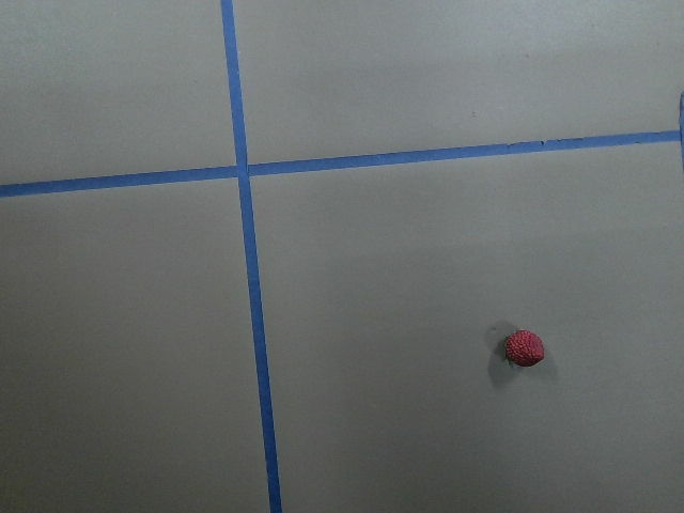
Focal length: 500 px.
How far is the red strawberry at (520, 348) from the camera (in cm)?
40.5
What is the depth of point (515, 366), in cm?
44.2
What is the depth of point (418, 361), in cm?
43.6
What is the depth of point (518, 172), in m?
0.442
